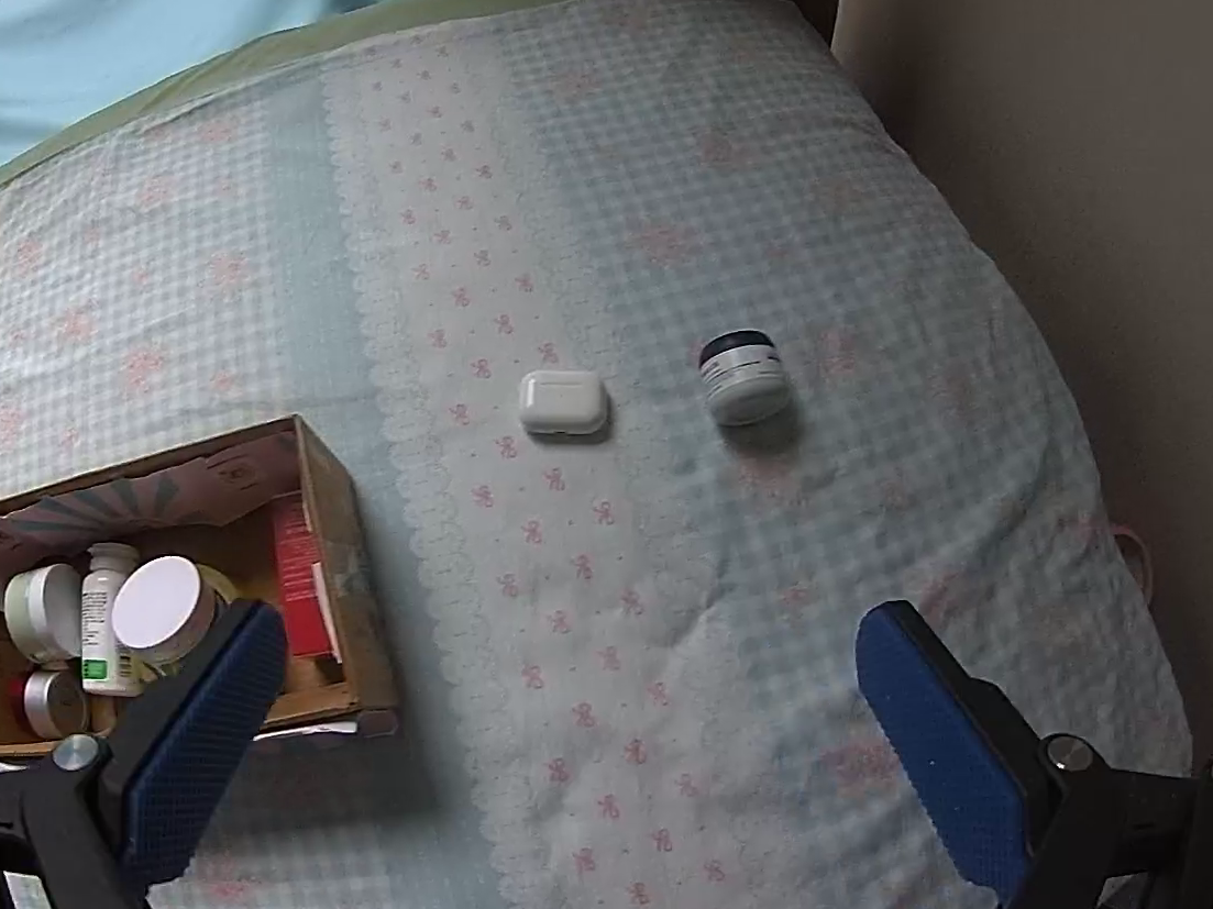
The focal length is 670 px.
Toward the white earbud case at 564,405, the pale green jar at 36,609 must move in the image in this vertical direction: up.
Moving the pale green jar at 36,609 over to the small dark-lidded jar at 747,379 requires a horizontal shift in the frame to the right.
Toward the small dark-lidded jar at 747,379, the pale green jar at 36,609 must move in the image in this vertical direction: up.
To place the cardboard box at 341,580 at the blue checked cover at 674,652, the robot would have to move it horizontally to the right in the image.
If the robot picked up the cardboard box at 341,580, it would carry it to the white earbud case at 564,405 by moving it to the right in the frame.
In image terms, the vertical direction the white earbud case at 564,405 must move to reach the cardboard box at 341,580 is down.
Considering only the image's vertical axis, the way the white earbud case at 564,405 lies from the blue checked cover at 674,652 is up.
